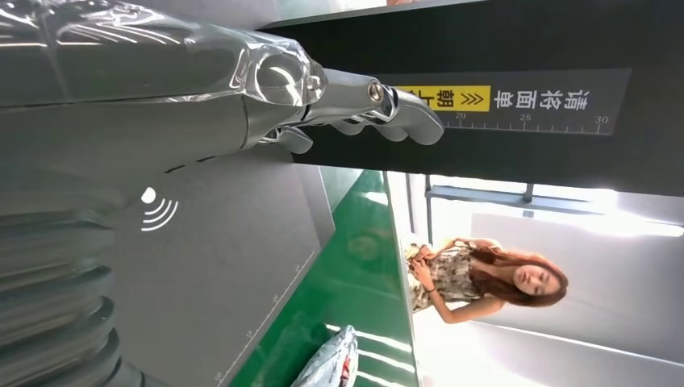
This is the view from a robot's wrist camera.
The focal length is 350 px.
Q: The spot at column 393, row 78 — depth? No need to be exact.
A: 25 centimeters
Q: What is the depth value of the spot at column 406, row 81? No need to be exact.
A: 25 centimeters
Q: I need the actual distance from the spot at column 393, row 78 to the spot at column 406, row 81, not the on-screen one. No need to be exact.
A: 1 centimeter
